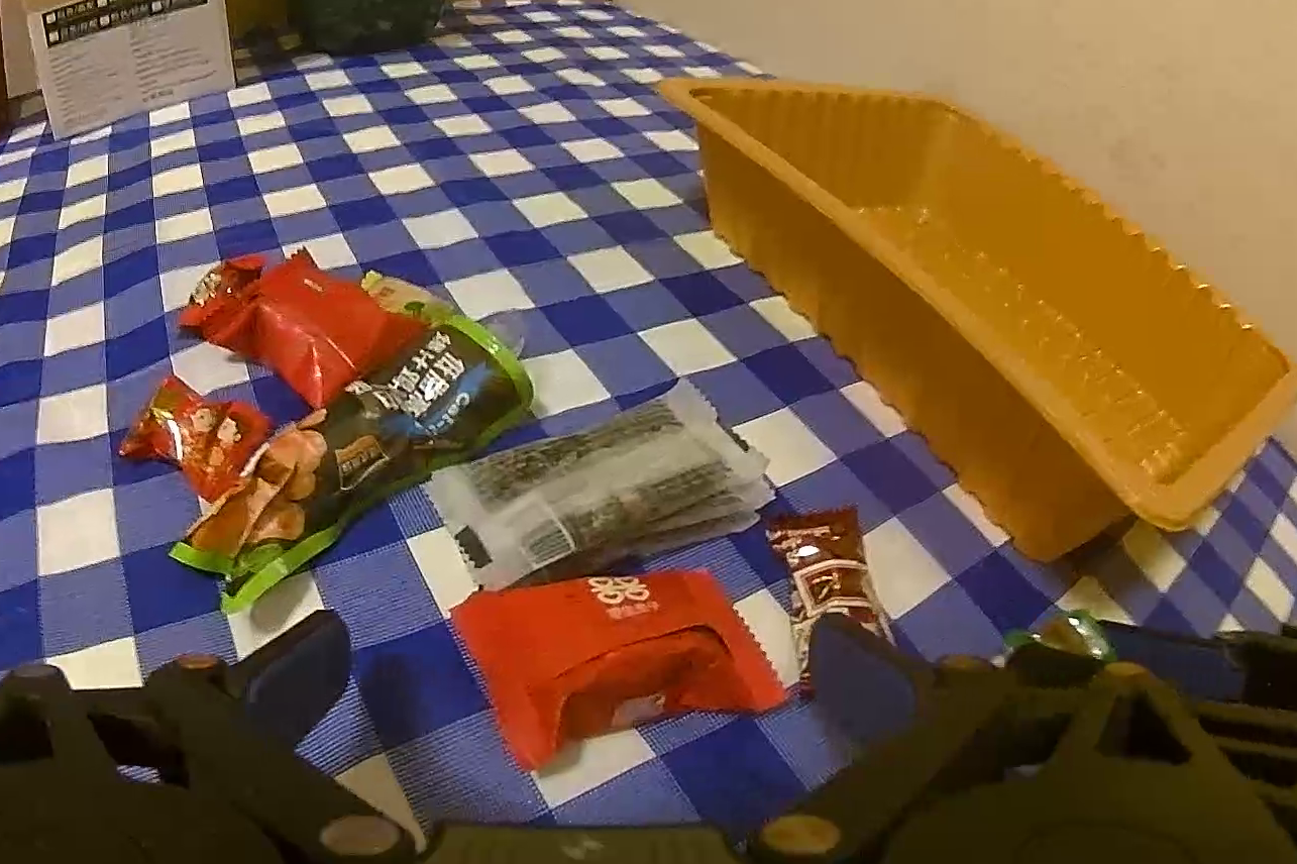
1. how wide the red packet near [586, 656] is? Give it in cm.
roughly 3.5 cm
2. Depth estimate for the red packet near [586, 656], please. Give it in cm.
roughly 15.6 cm
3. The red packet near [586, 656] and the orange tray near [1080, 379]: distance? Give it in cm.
roughly 28.5 cm
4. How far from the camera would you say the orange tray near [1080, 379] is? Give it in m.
roughly 0.299 m
